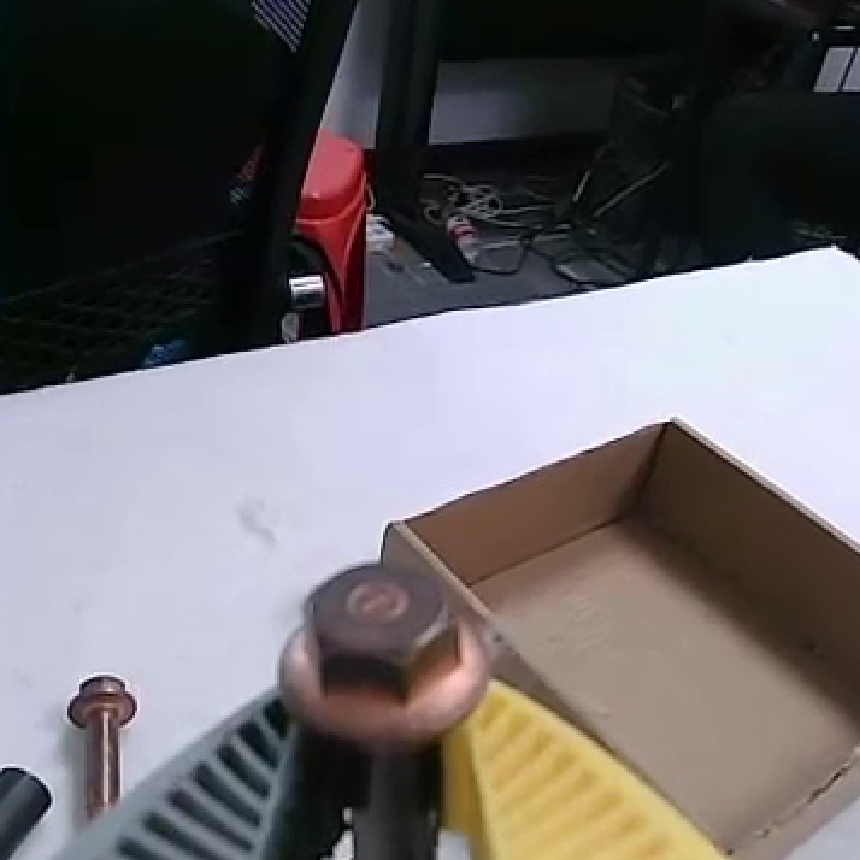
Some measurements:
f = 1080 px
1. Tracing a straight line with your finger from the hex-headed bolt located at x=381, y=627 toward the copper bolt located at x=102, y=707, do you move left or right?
left
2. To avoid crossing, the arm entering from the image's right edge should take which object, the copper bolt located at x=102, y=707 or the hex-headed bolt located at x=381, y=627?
the hex-headed bolt
